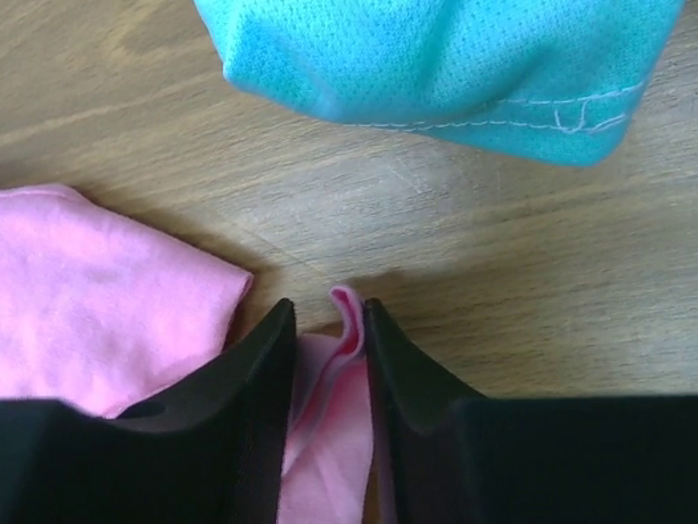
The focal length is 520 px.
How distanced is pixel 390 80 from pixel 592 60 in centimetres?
2.8

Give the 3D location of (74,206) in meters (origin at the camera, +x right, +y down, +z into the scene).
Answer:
(-0.095, -0.019, 0.178)

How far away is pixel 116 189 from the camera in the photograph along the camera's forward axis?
0.630 feet

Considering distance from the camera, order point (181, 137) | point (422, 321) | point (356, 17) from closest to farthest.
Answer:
point (356, 17)
point (422, 321)
point (181, 137)

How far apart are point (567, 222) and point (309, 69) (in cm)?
8.8

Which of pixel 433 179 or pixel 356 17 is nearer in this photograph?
pixel 356 17

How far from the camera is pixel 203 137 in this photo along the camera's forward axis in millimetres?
174

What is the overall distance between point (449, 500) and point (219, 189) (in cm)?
14.8

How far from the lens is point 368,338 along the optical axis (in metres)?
0.138

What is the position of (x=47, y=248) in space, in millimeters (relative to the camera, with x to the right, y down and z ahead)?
(-100, -4, 171)

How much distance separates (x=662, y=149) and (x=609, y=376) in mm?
60

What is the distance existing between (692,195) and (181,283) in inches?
5.68

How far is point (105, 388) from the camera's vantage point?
0.533 ft

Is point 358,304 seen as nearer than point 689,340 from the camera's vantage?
No

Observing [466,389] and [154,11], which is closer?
[466,389]

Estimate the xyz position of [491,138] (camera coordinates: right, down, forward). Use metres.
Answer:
(0.025, -0.021, 0.090)

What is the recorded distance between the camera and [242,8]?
3.04 inches

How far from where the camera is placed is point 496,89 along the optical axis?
76mm

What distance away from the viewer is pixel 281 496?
163 millimetres

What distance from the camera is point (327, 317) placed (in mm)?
169

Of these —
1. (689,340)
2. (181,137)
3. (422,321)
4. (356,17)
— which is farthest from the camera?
(181,137)

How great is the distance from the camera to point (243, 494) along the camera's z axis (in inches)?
3.23
